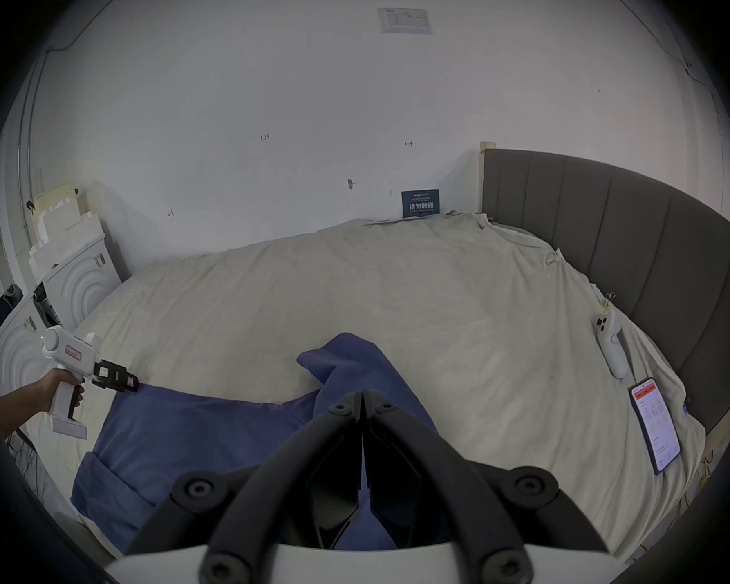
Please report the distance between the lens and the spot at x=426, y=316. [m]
Looks like 0.405 metres.

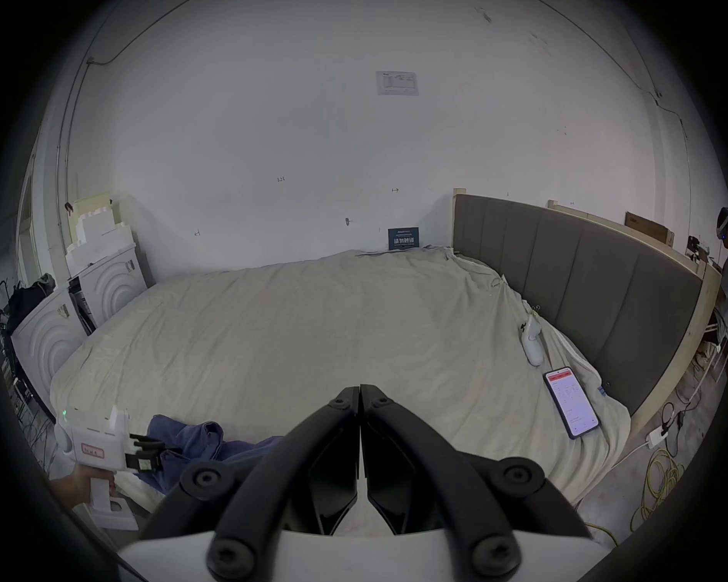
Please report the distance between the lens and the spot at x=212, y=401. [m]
Looks like 0.354 metres.

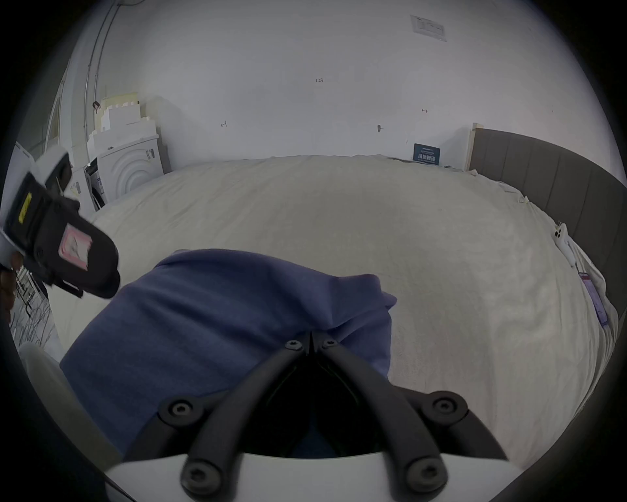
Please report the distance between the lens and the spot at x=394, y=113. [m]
Looks like 0.790 metres.

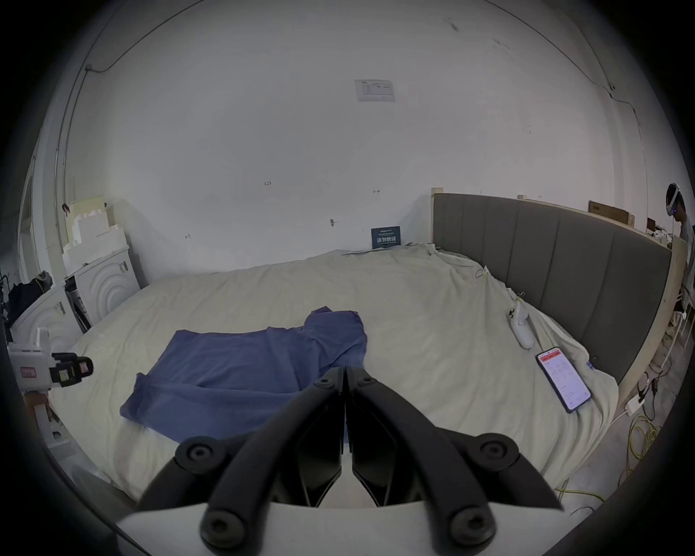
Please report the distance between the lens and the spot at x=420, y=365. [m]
Looks like 0.375 metres.

